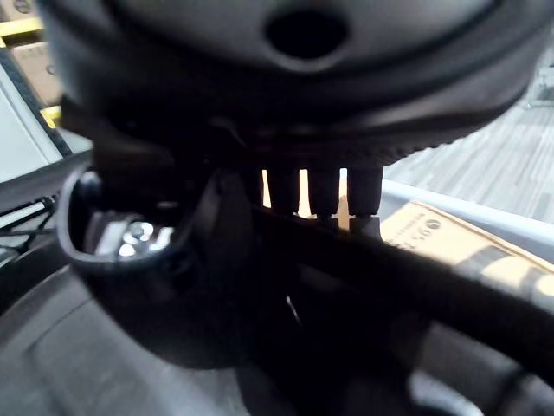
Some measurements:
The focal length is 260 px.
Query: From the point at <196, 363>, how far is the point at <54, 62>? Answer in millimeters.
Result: The Euclidean distance from the point at <196, 363> to the point at <54, 62> measures 71 mm.
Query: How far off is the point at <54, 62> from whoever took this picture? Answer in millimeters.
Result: The camera sees the point at <54, 62> at a depth of 43 mm.
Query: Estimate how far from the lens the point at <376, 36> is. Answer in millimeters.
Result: The range from the camera to the point at <376, 36> is 68 mm.
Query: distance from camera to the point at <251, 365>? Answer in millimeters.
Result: The distance from the camera to the point at <251, 365> is 102 mm.
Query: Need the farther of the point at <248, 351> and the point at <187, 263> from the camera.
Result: Checking the point at <248, 351> against the point at <187, 263>, the farther from the camera turns out to be the point at <248, 351>.
